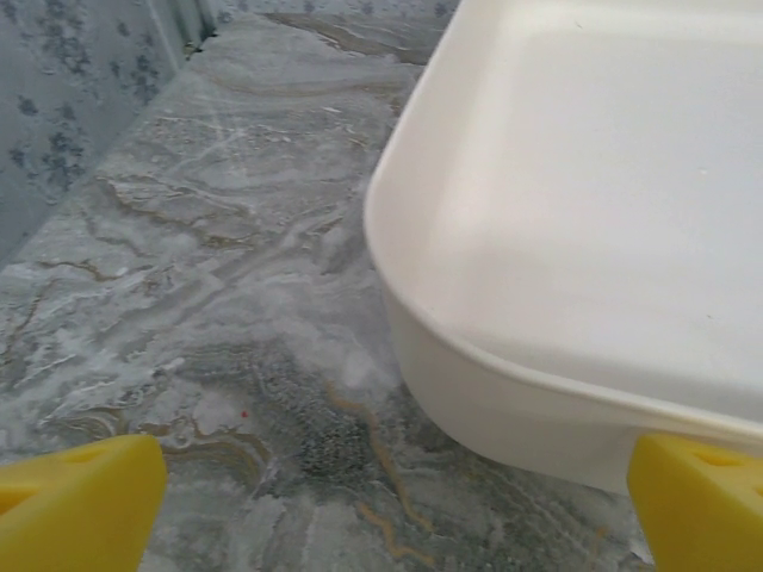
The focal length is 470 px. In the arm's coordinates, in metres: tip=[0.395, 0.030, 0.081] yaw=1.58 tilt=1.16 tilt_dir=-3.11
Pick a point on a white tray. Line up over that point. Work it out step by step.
White tray: pixel (565, 203)
Spot straight below the gripper: (401, 540)
Error right in the image ≈ 0.080 m
Error up in the image ≈ 0.144 m
Image right, in the arm's axes = (cos(yaw), sin(yaw)) = (cos(1.58), sin(1.58)) = (-0.009, 1.000)
Image up, in the arm's axes = (-sin(yaw), cos(yaw)) = (-1.000, -0.009)
Move = error right × image right + error up × image up = 0.080 × (-0.009, 1.000) + 0.144 × (-1.000, -0.009) = (-0.145, 0.079) m
New position = tip + move = (0.395, 0.030) + (-0.145, 0.079) = (0.250, 0.109) m
Distance to move = √((-0.145)² + 0.079²) = 0.165 m
Lined up before moving (within 0.02 m)? 0.165 ≥ 0.02, so no
